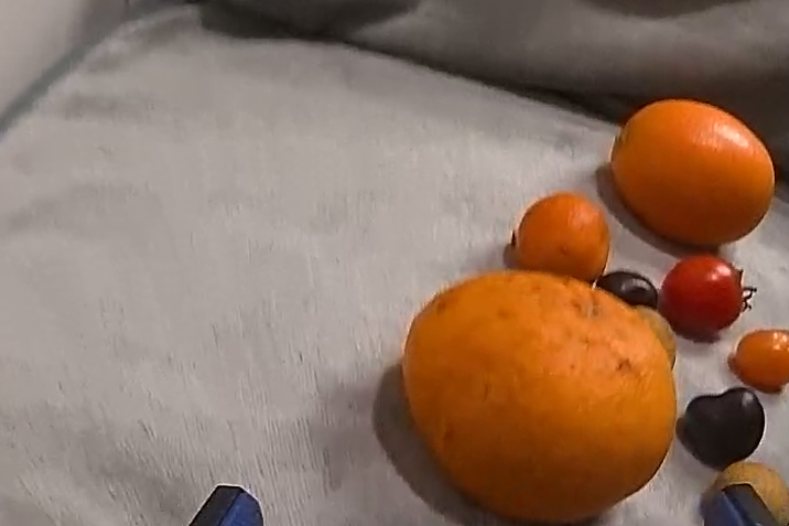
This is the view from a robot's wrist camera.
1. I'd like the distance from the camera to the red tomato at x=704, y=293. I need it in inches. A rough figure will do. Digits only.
10
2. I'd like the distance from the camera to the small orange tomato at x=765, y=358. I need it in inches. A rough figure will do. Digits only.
10
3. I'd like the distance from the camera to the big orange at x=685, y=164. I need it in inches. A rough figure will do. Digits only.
11
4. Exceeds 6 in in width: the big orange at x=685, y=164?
Nope
